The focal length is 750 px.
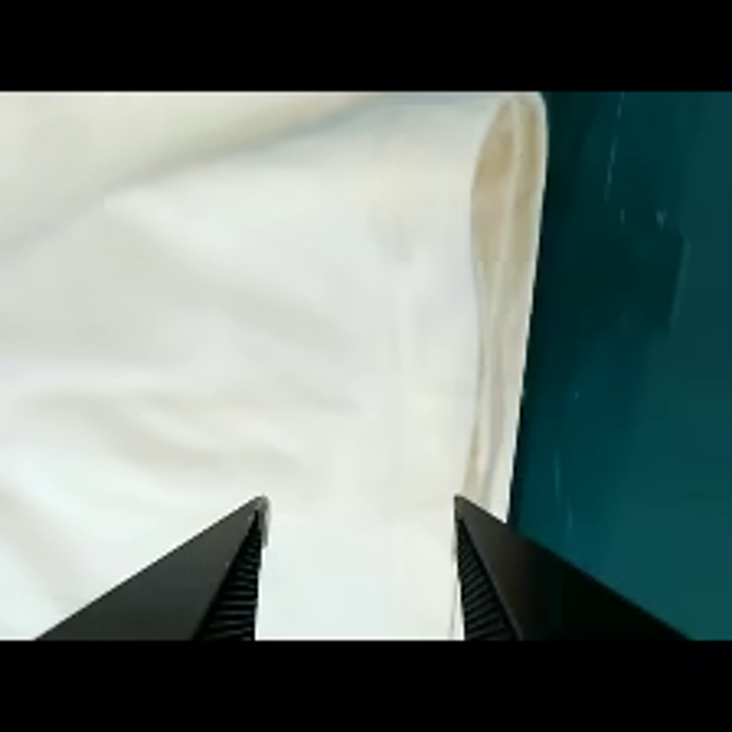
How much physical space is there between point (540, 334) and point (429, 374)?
0.033 metres

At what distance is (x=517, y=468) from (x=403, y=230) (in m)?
0.082

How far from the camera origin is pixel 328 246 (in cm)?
21.2

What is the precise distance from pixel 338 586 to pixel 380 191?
13.9cm

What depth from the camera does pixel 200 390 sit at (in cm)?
24.3

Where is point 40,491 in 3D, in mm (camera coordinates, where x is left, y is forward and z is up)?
(103, 279, -32)

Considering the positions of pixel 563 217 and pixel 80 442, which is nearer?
pixel 563 217

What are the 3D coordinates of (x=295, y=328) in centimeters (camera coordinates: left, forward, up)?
(0.7, 22.5, 2.4)

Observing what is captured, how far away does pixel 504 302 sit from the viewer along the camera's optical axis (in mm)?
206

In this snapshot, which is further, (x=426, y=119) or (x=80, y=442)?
(x=80, y=442)

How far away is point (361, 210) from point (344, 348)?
4.1 cm

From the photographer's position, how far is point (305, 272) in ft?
0.712

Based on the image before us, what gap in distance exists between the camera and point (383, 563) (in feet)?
0.845

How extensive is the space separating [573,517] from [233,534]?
0.131m

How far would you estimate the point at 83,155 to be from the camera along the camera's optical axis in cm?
21.7

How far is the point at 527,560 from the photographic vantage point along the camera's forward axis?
0.129 metres

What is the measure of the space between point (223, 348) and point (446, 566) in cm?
10.4

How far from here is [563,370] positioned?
0.212 m

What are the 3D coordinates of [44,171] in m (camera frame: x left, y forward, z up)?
(0.081, 0.222, 0.070)

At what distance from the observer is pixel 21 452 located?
273 mm
